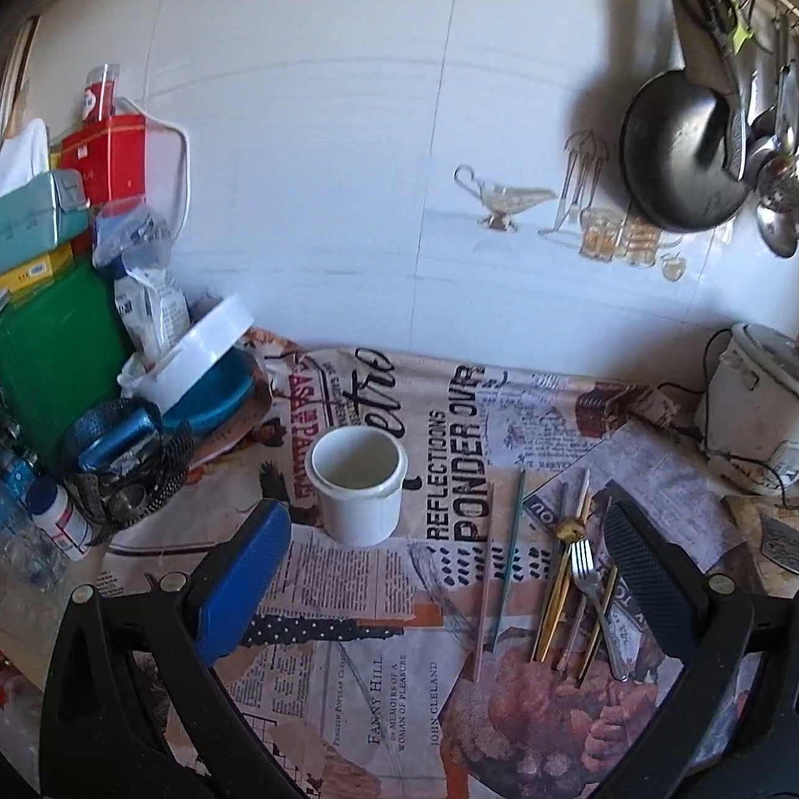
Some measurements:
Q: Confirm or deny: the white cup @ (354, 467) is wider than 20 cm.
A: Nope
